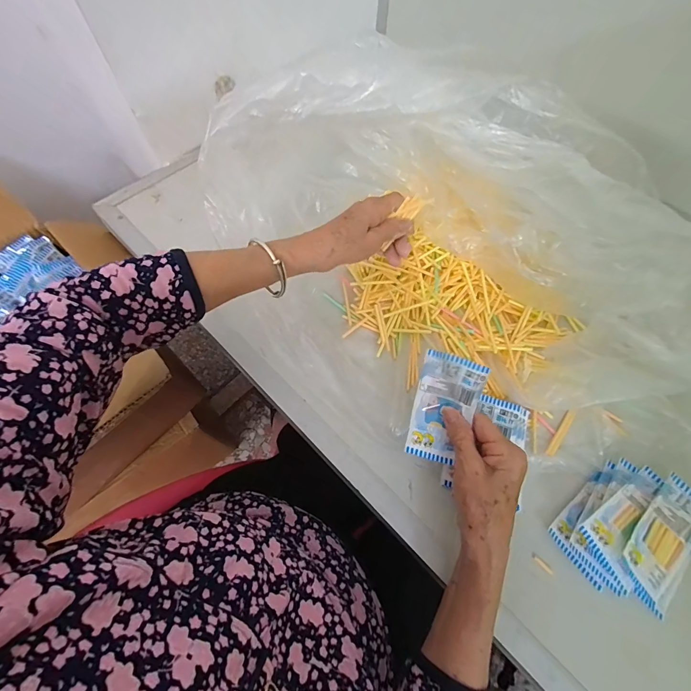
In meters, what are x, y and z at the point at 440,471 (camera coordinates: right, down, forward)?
(0.097, 0.129, 0.368)

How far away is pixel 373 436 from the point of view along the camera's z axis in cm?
38.6

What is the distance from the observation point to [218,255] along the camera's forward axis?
0.321 metres

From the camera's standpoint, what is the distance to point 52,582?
0.546ft

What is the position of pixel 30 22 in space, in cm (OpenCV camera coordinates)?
(-47.7, -48.9, 54.6)

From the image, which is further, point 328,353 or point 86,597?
point 328,353

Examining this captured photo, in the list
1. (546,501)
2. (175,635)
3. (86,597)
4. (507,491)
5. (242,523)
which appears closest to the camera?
(86,597)

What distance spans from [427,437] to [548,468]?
14.4cm

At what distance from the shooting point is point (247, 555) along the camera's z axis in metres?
0.286

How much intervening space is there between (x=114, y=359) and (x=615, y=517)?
0.464 m

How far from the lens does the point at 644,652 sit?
37.3 cm

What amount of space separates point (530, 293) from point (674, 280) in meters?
0.130

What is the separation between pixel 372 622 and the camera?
1.195 ft

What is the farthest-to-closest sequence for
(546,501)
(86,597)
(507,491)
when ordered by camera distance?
1. (546,501)
2. (507,491)
3. (86,597)

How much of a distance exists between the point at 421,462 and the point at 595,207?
303 mm

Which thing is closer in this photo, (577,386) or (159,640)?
(159,640)

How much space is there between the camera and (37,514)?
0.194 metres

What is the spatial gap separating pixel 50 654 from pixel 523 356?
450mm

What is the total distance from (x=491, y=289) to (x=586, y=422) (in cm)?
18.4

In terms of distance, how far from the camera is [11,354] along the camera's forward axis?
0.719 ft

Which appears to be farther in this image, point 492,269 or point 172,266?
point 492,269

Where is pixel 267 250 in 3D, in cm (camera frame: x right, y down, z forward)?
(-7.2, -8.7, 33.2)

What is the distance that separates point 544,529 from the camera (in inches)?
13.77
